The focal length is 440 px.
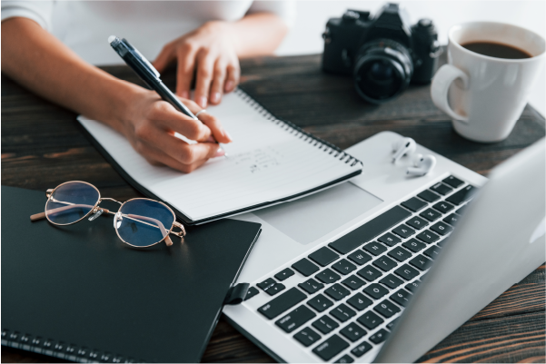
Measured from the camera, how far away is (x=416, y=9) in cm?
260

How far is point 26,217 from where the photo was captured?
1.59 ft

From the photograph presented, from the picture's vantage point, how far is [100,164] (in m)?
0.62

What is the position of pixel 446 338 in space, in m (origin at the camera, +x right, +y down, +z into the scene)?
(0.16, 0.14, 0.41)

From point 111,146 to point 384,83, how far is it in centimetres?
46

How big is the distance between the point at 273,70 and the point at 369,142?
0.95 feet

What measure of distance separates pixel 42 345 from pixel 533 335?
439mm

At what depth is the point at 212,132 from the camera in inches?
23.7

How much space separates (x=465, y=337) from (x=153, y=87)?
18.3 inches

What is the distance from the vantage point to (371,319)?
1.33 feet

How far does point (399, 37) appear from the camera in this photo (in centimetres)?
77

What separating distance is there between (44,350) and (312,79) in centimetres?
65

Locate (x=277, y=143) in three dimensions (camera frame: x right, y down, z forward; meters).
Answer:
(0.01, -0.06, 0.65)

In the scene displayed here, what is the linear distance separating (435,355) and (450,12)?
8.76ft

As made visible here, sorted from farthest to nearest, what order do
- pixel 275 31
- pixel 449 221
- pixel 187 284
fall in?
pixel 275 31 > pixel 449 221 > pixel 187 284

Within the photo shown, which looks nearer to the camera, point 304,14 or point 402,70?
point 402,70

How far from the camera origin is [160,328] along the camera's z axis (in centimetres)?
38

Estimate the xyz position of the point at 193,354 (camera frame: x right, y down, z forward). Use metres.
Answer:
(-0.07, 0.14, 0.36)

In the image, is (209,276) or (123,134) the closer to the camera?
(209,276)

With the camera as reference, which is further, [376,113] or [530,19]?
[530,19]

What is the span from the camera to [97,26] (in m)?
1.01

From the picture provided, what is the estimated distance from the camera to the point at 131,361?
0.35 meters

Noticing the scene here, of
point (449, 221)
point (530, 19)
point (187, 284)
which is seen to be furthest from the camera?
point (530, 19)
